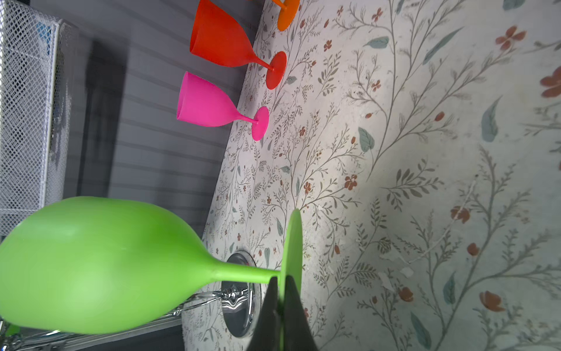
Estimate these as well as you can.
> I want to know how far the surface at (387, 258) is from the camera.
Approximately 20 cm
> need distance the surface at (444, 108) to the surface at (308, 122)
Approximately 18 cm
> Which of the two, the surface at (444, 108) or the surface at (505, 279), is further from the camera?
The surface at (444, 108)
